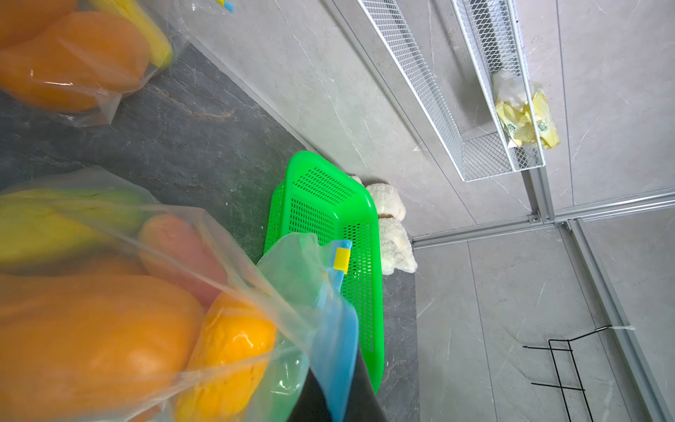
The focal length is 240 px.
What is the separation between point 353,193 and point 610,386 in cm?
70.5

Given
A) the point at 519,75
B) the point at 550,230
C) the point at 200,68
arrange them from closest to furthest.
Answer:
1. the point at 519,75
2. the point at 200,68
3. the point at 550,230

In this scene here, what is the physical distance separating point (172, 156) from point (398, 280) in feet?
2.201

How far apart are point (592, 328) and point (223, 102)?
96.9 centimetres

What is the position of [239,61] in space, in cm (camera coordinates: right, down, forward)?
(-18.9, -25.4, 45.7)

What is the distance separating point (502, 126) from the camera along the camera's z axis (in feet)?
1.271

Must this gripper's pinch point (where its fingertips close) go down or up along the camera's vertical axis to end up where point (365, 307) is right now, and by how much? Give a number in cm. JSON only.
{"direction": "down", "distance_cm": 15.6}

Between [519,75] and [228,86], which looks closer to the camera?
[519,75]

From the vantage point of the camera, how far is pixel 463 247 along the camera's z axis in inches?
33.91

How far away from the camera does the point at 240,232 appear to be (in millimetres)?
390

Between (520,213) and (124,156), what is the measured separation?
3.167 ft

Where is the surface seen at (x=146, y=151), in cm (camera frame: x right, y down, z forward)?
(-25.5, -6.2, 31.6)

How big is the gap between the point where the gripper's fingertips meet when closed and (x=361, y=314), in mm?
433

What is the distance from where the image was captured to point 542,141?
0.371 m

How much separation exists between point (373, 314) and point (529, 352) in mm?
502

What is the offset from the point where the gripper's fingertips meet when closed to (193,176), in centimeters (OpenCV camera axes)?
(-21.5, -8.5, 25.9)

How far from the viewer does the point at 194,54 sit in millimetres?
405

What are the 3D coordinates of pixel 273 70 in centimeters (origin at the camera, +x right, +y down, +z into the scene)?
(-12.5, -24.2, 46.4)

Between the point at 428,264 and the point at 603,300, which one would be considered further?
the point at 428,264

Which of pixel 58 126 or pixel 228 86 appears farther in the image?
pixel 228 86

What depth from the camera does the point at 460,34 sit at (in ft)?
1.247

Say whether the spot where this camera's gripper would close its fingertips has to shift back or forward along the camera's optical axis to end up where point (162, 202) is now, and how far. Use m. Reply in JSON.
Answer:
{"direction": "forward", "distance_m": 0.220}

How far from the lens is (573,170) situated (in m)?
0.573

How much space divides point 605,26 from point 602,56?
0.161 feet

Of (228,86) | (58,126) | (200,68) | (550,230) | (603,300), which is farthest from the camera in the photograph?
(550,230)

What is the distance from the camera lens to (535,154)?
0.402 metres

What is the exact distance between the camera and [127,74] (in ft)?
0.844
